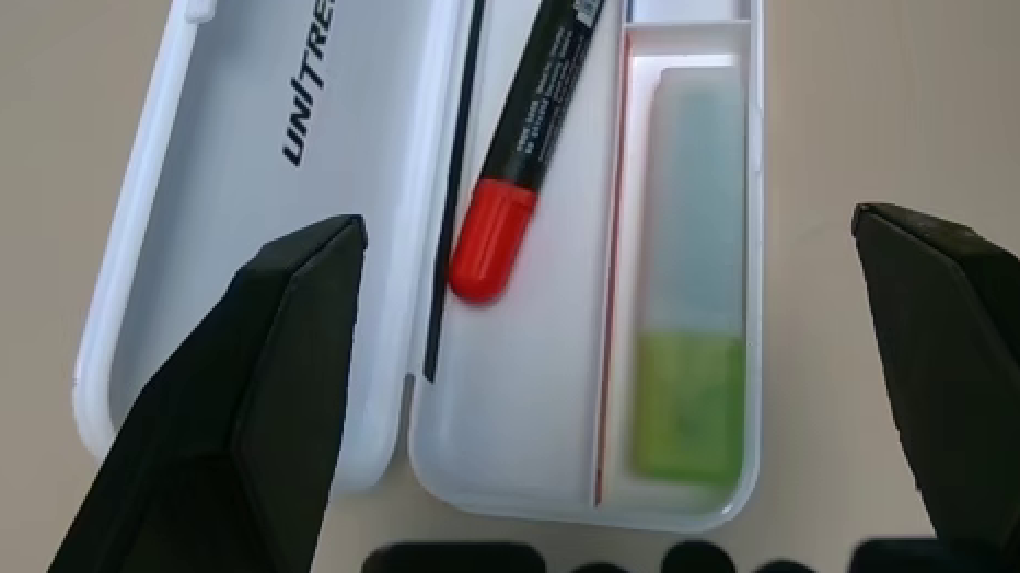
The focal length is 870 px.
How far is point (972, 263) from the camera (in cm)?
9.5
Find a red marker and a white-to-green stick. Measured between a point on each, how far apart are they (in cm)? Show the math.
Red marker: at (535, 108), depth ≈ 24.4 cm
White-to-green stick: at (690, 272), depth ≈ 22.7 cm
Difference in the image plane ≈ 6.1 cm
Depth difference = 24.4 - 22.7 = 1.7 cm
Total distance = √(difference in the image plane² + depth difference²) = √(6.1² + 1.7²) = 6.3 cm
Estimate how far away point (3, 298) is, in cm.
26.3
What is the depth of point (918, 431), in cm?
10.3
